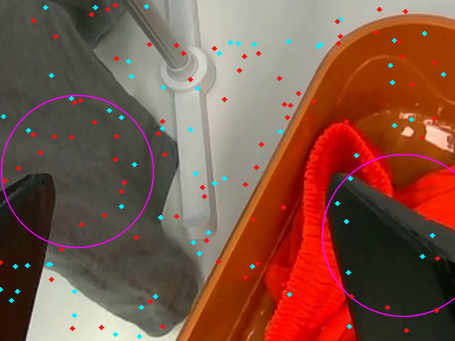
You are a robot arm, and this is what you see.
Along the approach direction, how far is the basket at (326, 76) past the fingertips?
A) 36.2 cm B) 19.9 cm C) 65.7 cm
B
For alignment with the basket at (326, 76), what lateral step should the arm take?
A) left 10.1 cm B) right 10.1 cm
B
